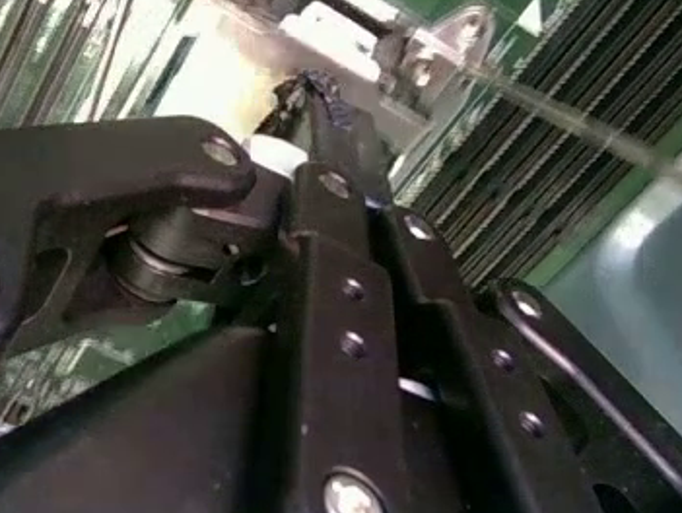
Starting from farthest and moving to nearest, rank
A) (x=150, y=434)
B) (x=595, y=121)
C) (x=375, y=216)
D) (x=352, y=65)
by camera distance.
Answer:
(x=595, y=121)
(x=352, y=65)
(x=375, y=216)
(x=150, y=434)

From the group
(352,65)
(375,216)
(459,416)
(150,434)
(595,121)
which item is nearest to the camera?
(150,434)

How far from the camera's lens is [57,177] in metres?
0.09

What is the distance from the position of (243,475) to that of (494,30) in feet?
0.42

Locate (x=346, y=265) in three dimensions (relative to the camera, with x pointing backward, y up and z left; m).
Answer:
(-0.100, -0.001, -0.001)

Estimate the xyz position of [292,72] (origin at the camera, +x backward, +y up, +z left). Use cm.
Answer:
(-16.4, 4.0, 1.1)

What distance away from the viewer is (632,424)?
109mm

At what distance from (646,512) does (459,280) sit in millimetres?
39

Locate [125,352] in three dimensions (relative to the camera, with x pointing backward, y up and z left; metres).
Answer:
(-0.224, -0.028, 0.063)

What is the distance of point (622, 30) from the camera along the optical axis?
172 mm

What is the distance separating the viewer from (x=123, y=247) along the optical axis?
107 mm

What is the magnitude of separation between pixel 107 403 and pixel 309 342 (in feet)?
0.07

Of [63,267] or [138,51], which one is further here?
[138,51]

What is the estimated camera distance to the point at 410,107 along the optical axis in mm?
176

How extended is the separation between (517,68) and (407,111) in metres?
0.03

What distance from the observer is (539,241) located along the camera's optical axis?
0.673ft

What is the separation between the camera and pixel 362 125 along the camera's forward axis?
0.15 metres

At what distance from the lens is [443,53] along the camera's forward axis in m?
0.17

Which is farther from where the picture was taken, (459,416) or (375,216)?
(375,216)

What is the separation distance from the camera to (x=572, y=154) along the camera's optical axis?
0.623 feet

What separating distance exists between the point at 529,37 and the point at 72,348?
15.1cm
